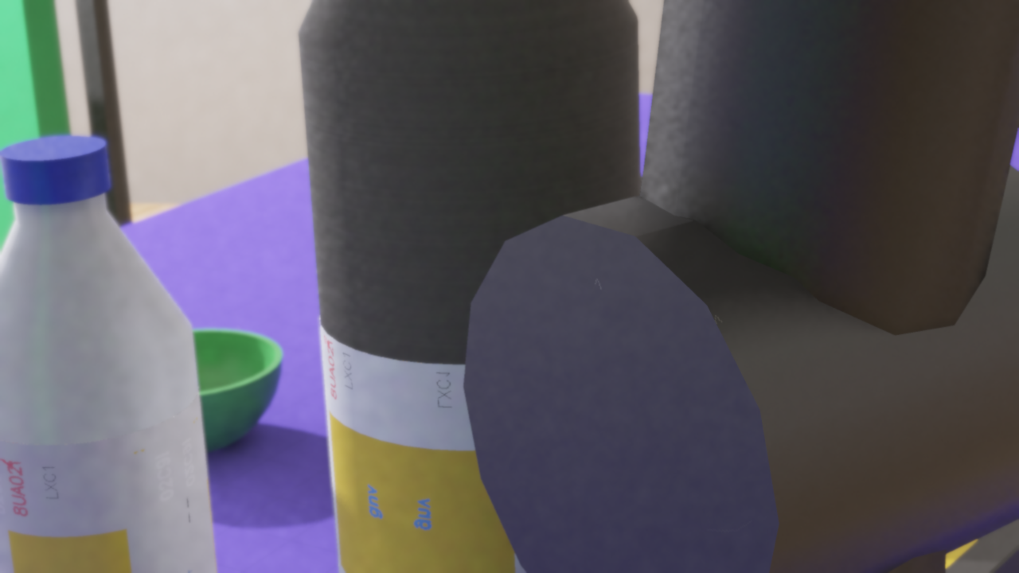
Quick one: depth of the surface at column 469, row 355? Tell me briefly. Around 39.0 centimeters.
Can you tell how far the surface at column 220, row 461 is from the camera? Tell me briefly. 76.8 centimeters or so.
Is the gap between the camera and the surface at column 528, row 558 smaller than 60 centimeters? Yes
